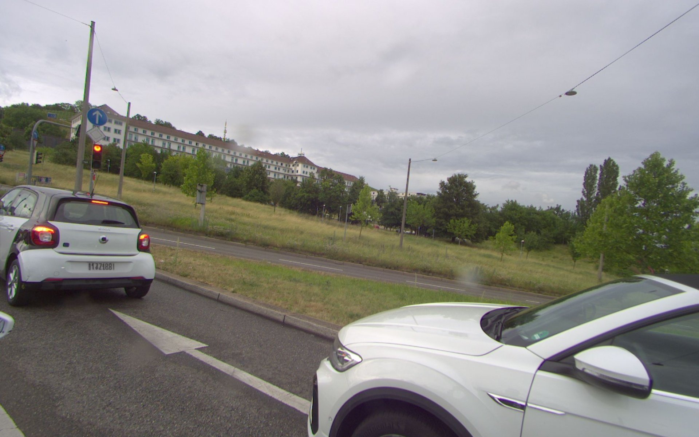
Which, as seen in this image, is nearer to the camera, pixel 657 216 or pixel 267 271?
pixel 267 271

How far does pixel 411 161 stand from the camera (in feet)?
141

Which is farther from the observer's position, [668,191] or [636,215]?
[636,215]

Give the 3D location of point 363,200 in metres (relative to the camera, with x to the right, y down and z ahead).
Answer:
(1.66, -3.49, 46.16)

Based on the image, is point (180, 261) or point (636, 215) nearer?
point (180, 261)

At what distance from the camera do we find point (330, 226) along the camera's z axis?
56523mm

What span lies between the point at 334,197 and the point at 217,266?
6961cm

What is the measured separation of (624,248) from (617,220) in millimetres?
2287

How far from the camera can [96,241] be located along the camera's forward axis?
4928 millimetres

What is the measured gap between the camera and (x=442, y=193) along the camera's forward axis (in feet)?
249

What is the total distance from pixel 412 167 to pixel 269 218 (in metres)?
22.0

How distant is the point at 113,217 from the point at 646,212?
3270 centimetres

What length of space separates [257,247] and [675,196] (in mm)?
28937

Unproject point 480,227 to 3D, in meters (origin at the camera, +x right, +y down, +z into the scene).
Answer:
(26.49, -0.25, 73.74)

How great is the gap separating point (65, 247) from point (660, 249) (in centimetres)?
3165

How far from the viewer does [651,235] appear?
88.3ft

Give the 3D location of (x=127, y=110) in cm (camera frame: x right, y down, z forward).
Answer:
(-2468, -1252, 3974)

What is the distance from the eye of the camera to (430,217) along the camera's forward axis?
67.1 meters

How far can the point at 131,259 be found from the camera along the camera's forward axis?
528 cm

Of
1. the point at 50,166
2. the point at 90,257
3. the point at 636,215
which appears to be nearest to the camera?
the point at 90,257

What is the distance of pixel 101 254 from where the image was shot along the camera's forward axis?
498 centimetres

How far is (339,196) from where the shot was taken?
259ft

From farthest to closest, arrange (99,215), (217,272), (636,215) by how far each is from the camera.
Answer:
(636,215) > (217,272) > (99,215)
